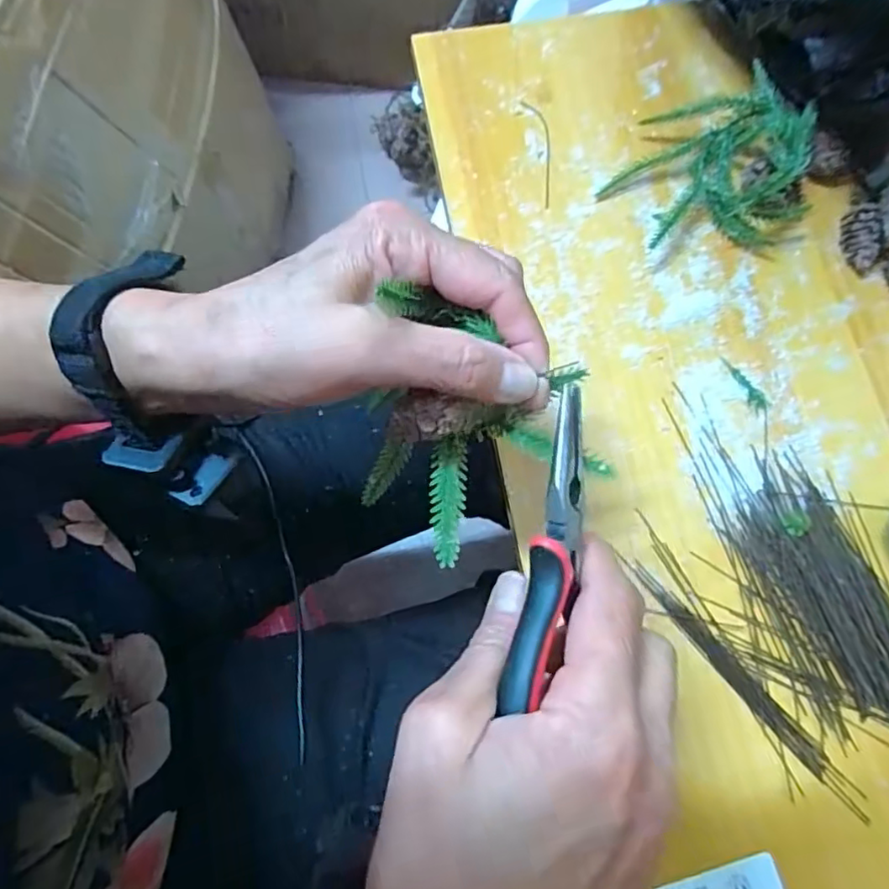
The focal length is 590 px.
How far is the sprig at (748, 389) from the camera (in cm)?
33.4
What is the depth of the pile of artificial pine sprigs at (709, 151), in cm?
34.7
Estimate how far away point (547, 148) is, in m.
0.372
